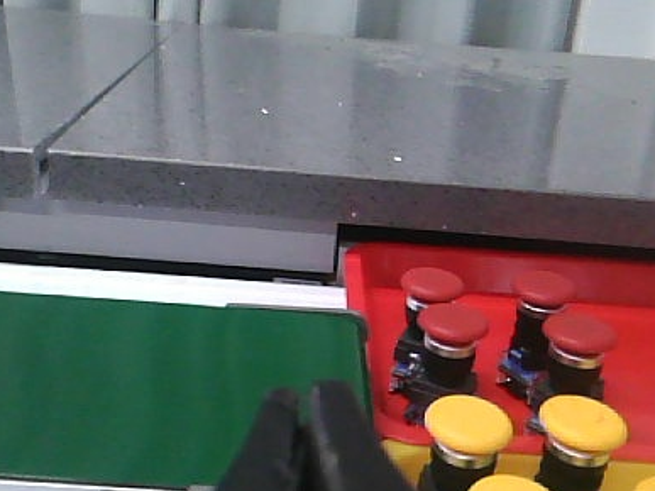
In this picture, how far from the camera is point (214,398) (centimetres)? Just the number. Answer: 38.5
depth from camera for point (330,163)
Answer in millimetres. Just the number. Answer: 632
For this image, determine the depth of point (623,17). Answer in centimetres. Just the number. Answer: 119.8
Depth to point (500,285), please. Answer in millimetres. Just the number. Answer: 651
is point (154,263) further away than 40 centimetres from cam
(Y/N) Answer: Y
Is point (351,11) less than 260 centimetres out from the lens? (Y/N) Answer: Y
